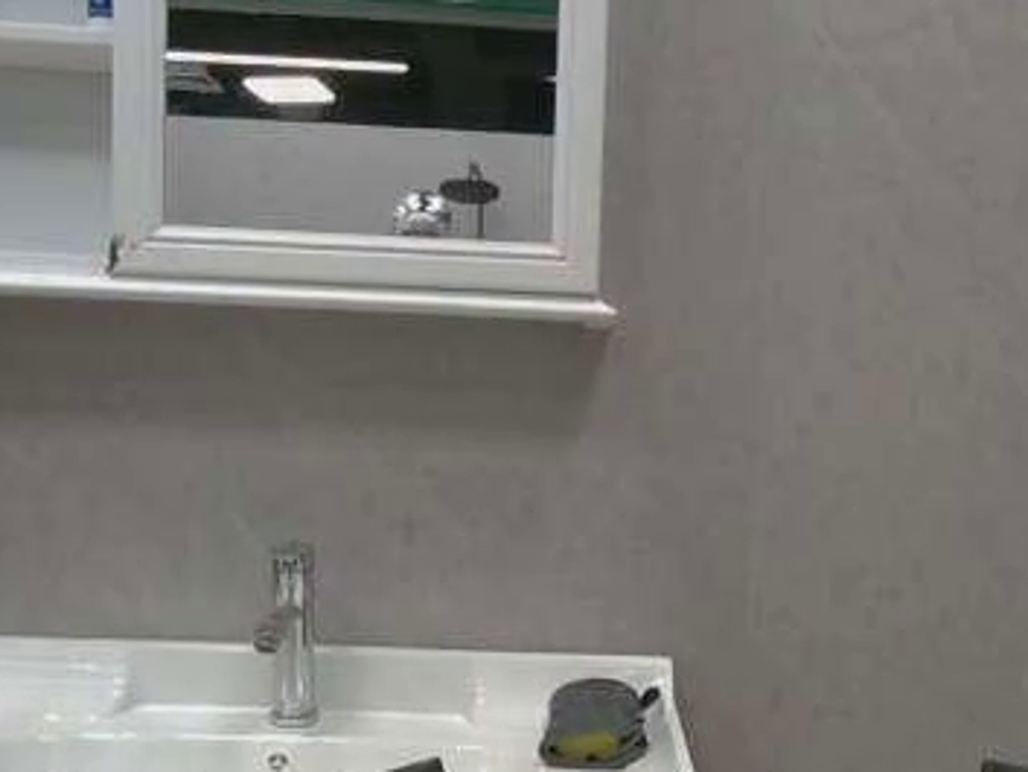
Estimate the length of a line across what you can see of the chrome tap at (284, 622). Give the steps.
Real size ≈ 19.3 cm
Endpoints: (282, 546), (288, 726)
Apparent size = √((288 - 282)² + (726 - 546)²) = 180 px
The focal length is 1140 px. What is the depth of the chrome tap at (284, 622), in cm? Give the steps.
Depth = focal length · real size / apparent size = 1140 · 19.3 / 180 = 122.2 cm
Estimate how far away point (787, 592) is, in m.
1.31
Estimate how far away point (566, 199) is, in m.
1.13
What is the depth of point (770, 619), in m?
1.31
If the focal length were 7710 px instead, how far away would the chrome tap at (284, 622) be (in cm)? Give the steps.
Depth = focal length · real size / apparent size = 7710 · 19.3 / 180 = 826.7 cm
